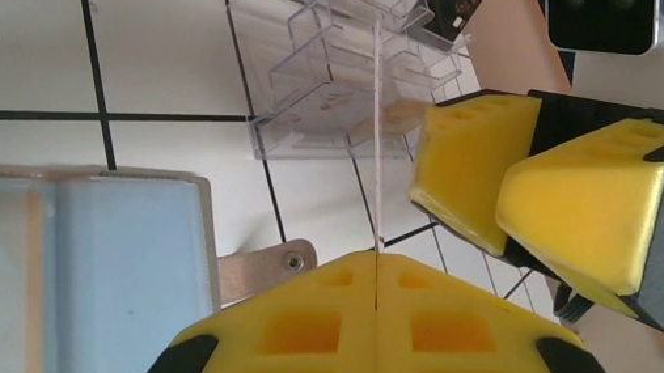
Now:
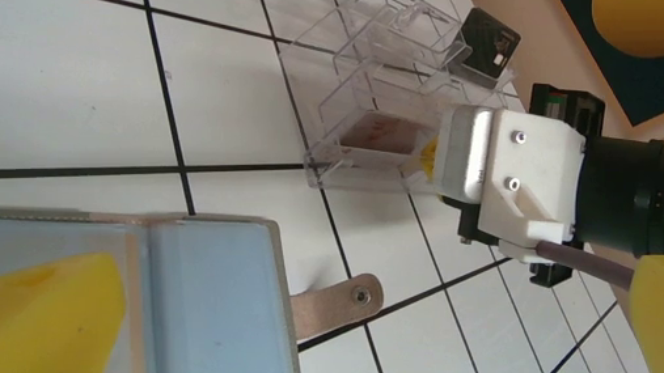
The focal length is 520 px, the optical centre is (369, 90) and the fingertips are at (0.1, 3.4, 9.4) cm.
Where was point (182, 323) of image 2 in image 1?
[90, 290]
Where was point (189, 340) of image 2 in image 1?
[97, 309]
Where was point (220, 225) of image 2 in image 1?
[142, 183]
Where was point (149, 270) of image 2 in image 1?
[55, 231]
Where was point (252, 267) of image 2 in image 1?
[175, 229]
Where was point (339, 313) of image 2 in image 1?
[269, 278]
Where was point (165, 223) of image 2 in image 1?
[78, 178]
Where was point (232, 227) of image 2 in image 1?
[156, 184]
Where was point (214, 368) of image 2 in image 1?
[124, 338]
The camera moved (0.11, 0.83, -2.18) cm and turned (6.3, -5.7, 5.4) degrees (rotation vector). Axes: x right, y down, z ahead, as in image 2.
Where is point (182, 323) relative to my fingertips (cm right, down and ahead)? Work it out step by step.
Same point in image 1: (90, 290)
Lens distortion: small
Corrected for the turn = (90, 290) rotated by (-6.3, 5.7, -5.4) degrees = (164, 371)
Parallax in y = 371 - 323 = 48 px
Pixels from centre = 371 - 90 = 281 px
Depth = (focal length * move down - pixels from centre * move ahead) / parallax = (520 * 0.83 - 281 * (-2.18)) / 48 = (431.6 - (-612.58)) / 48 = 1044.18 / 48 = 21.8 cm
Right of the camera = (x - centre x) * depth / focal length = (182 - 369) * 21.8 / 520 = -7.8 cm
Down from the camera = (y - centre y) * depth / focal length = (323 - 90) * 21.8 / 520 = 9.8 cm
Offset = (right, down, depth) - fingertips = (-7.8, 9.8, 21.8) - (0.1, 3.4, 9.4) = (-7.9, 6.4, 12.4) cm
Would the fingertips close on that exact spot? no
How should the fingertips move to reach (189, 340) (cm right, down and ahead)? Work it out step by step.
Same point in image 1: (97, 309)
Lens distortion: small
Corrected for the turn = (97, 309) rotated by (-6.3, 5.7, -5.4) degrees = (171, 391)
Parallax in y = 391 - 340 = 51 px
Pixels from centre = 391 - 90 = 301 px
Depth = (focal length * move down - pixels from centre * move ahead) / parallax = (520 * 0.83 - 301 * (-2.18)) / 51 = (431.6 - (-656.18)) / 51 = 1087.78 / 51 = 21.3 cm
Right of the camera = (x - centre x) * depth / focal length = (189 - 369) * 21.3 / 520 = -7.4 cm
Down from the camera = (y - centre y) * depth / focal length = (340 - 90) * 21.3 / 520 = 10.2 cm
Offset = (right, down, depth) - fingertips = (-7.4, 10.2, 21.3) - (0.1, 3.4, 9.4) = (-7.5, 6.8, 11.9) cm
Would the fingertips close on that exact spot? no
